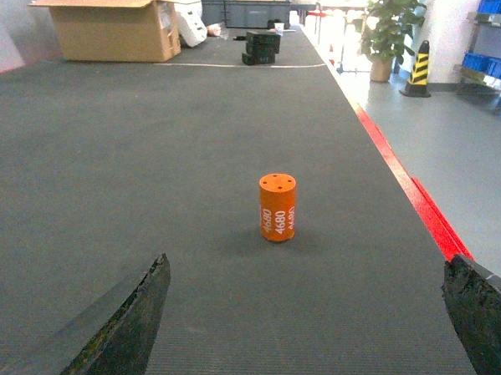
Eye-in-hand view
my fingertips and the orange cap, less than 0.2 metres apart? Answer yes or no.
No.

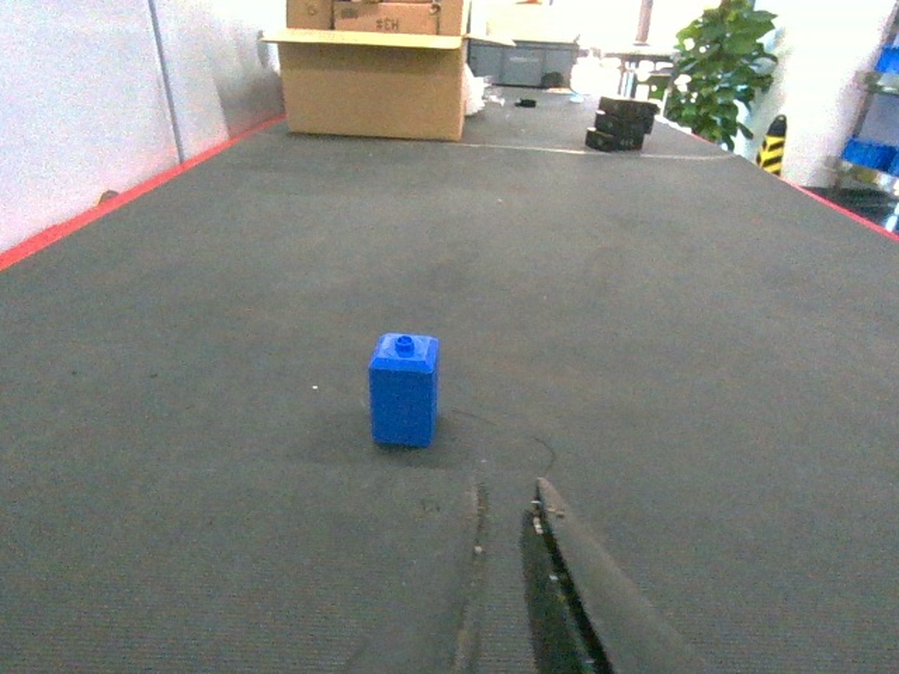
my fingertips and the small bright blue plastic block at pixel [403, 368], less than 0.16 metres apart? Answer yes or no.
No.

